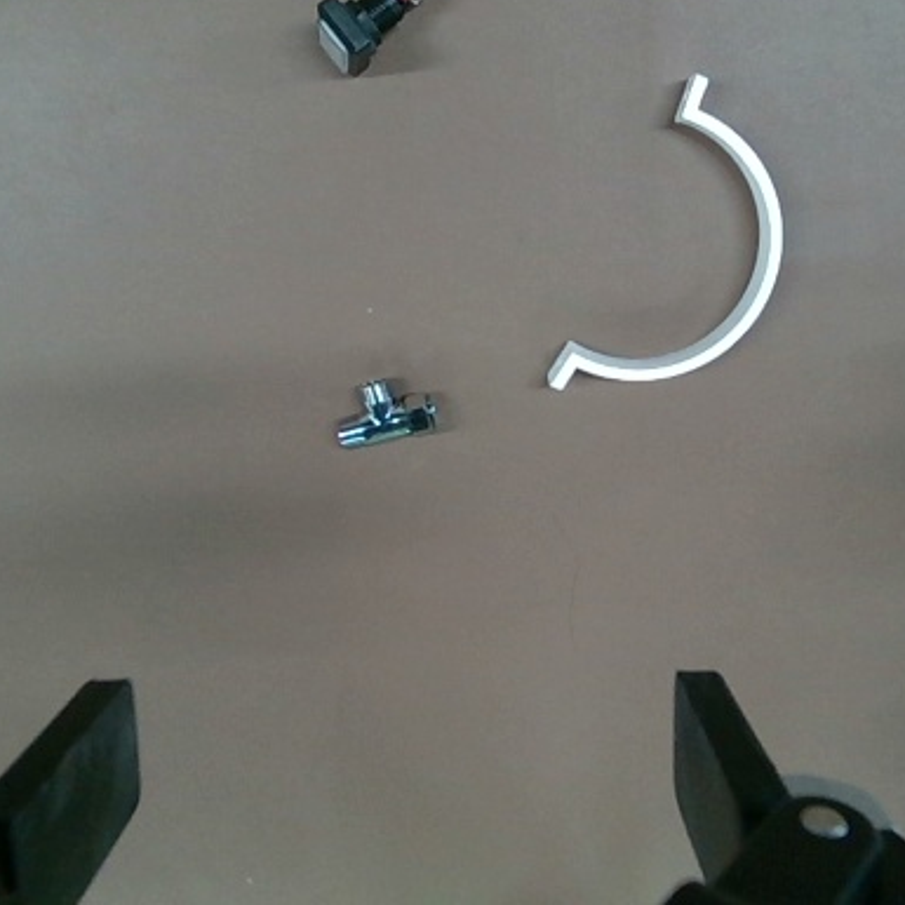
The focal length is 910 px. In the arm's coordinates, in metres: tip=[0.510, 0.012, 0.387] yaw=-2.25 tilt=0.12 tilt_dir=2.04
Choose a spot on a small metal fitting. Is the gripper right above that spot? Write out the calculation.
Small metal fitting: pixel (389, 414)
Where the gripper would land: (481, 327)
Gap right in the image ≈ -0.056 m
Gap up in the image ≈ -0.049 m
Image right, in the arm's axes = (cos(yaw), sin(yaw)) = (cos(-2.25), sin(-2.25)) = (-0.628, -0.778)
Image up, in the arm's axes = (-sin(yaw), cos(yaw)) = (0.778, -0.628)
Move = gap right × image right + gap up × image up = -0.056 × (-0.628, -0.778) + (-0.049) × (0.778, -0.628) = (-0.003, 0.074) m
Goal = tip + move = (0.510, 0.012) + (-0.003, 0.074) = (0.507, 0.086) m
Length of the move = √((-0.003)² + 0.074²) = 0.074 m
Lined up (within 0.02 m)? 0.074 ≥ 0.02, so no
